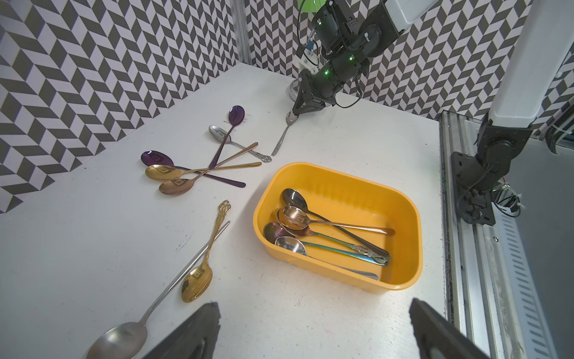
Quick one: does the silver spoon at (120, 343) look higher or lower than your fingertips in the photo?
lower
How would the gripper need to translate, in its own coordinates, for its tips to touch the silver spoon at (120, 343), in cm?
22.3 cm to the left / 17.8 cm down / 7.8 cm forward
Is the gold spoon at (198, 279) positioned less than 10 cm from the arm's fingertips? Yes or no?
no
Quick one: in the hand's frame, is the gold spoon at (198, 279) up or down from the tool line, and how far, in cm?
14.2 cm down
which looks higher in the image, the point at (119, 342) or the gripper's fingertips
the gripper's fingertips
